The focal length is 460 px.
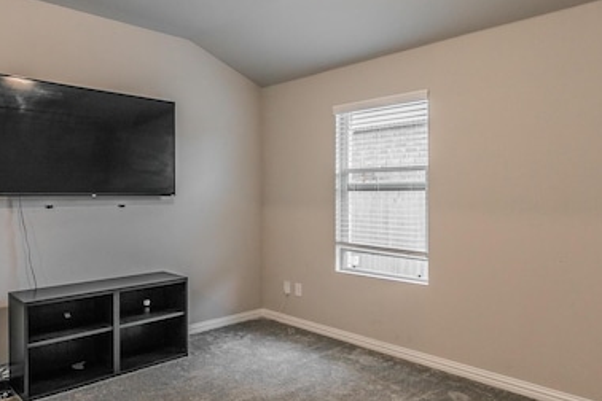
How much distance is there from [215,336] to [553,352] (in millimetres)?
2606

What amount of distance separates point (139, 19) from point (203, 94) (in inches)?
33.2

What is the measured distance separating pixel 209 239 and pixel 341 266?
1.25m

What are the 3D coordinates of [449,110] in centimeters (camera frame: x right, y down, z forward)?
(106, -64, 330)

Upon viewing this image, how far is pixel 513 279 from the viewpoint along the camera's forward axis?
3.01 metres

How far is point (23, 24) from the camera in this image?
3.13 m

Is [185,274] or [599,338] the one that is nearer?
[599,338]

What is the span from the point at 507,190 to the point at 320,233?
170 centimetres

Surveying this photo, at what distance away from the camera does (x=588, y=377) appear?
271 centimetres

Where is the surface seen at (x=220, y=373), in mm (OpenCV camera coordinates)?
(-572, 1223, 3248)

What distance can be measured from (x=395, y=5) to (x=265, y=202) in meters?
2.37

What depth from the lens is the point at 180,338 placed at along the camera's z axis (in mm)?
3619

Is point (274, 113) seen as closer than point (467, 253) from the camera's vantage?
No

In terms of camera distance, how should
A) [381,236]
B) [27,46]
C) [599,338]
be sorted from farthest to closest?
[381,236], [27,46], [599,338]

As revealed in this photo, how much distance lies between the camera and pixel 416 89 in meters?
3.48

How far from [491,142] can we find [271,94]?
2.30 meters

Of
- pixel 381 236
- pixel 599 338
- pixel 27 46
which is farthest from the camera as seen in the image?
pixel 381 236

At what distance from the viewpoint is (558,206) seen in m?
2.81

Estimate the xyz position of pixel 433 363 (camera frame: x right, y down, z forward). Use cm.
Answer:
(96, 119, 337)

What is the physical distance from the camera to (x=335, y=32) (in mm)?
3483

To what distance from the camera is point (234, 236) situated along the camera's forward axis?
450 centimetres

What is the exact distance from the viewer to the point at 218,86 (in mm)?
4330
